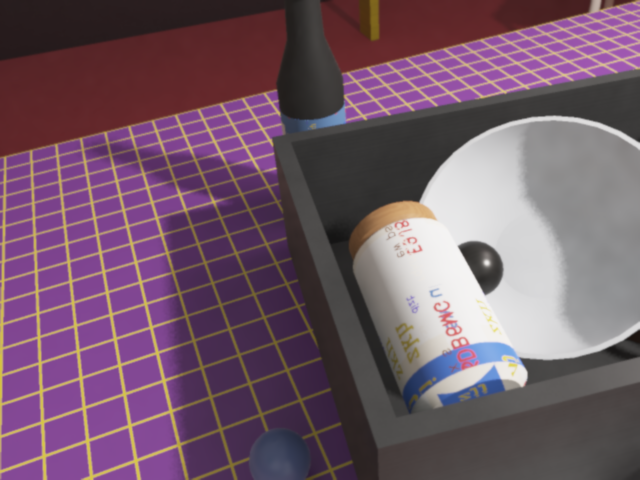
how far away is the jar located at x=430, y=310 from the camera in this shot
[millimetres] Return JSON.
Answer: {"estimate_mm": 335}
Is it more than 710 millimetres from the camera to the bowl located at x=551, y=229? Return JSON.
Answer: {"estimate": false}
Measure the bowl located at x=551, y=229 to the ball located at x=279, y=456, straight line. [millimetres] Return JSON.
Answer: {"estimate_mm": 247}
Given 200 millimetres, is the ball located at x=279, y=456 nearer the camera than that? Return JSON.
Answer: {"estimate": false}
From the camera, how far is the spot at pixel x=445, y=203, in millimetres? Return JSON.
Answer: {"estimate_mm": 462}
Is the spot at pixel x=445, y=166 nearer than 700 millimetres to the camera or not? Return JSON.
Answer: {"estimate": true}
